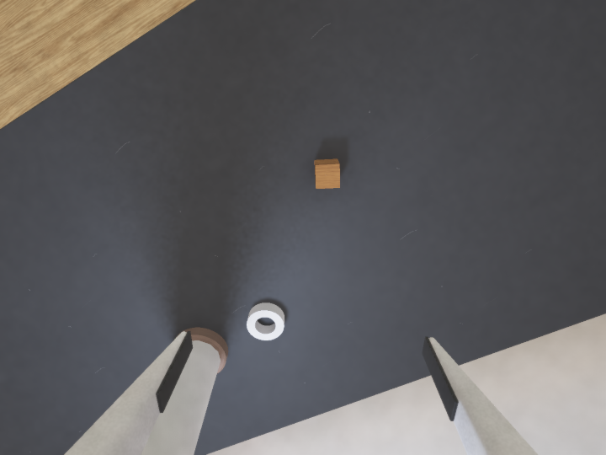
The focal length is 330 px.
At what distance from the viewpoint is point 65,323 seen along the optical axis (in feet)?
1.735

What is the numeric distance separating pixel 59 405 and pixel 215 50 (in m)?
0.663

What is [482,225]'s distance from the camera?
459mm

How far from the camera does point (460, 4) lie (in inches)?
14.10

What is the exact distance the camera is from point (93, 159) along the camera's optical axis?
426mm

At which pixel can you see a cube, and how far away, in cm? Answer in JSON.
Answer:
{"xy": [326, 173], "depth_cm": 40.2}

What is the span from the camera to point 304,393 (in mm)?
587

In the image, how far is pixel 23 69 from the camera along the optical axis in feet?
3.993

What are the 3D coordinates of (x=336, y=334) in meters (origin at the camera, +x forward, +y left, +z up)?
(0.535, -0.053, -0.171)

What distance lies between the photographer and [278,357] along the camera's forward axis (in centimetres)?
55.5

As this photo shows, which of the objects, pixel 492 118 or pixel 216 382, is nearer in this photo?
pixel 492 118

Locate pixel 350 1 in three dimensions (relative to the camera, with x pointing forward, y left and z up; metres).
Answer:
(0.357, -0.051, 0.242)

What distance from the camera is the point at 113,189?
441 mm

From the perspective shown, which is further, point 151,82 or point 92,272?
point 92,272

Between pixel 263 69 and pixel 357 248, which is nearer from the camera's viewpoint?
pixel 263 69

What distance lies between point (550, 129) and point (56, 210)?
0.647 metres

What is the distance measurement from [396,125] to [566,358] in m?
0.539

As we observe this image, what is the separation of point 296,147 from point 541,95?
0.972 ft
